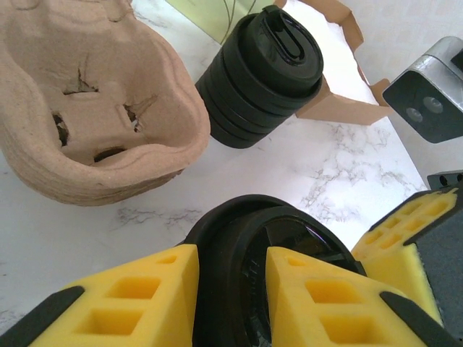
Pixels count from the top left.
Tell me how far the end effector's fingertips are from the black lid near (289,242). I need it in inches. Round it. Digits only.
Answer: 1
